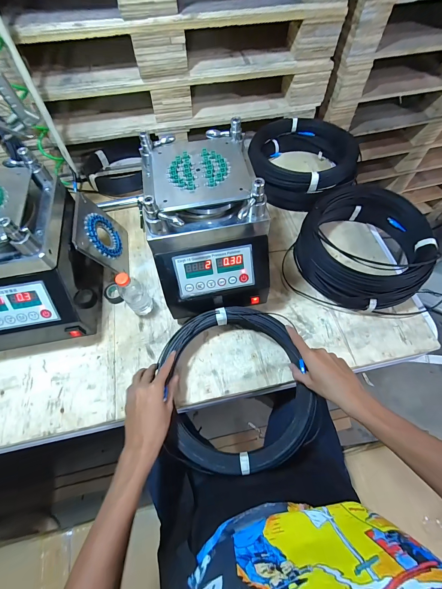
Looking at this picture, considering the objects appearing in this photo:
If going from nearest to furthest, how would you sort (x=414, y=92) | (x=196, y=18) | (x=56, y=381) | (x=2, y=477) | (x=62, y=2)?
1. (x=56, y=381)
2. (x=196, y=18)
3. (x=62, y=2)
4. (x=414, y=92)
5. (x=2, y=477)

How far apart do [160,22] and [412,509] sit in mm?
1246

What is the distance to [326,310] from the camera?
631 millimetres

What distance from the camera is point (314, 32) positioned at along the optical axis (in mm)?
738

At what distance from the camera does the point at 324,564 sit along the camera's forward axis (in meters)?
0.264

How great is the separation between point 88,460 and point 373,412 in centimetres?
120.3

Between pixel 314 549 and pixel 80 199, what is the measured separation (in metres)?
0.748

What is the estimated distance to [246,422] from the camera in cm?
118.3

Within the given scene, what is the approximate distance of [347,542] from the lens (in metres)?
0.293

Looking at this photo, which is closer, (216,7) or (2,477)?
(216,7)

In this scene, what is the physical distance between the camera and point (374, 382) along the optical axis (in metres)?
1.223

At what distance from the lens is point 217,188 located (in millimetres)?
462

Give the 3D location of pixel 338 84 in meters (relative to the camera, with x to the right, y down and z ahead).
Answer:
(0.381, -0.681, 0.868)

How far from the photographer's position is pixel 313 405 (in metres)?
0.503

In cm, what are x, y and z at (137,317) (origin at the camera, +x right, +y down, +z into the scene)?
(-20.1, 5.5, 64.1)

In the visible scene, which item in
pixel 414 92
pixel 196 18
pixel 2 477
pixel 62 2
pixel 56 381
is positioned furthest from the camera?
pixel 2 477

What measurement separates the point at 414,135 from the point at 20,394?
1603 mm

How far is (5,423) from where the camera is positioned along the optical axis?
543 mm

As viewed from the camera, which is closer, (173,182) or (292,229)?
(173,182)

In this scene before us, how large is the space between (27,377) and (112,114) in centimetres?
89.2

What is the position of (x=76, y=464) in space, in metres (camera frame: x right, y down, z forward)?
(-0.598, 0.705, 1.108)

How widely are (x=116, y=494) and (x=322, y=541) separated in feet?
0.891

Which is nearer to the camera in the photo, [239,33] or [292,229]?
[292,229]
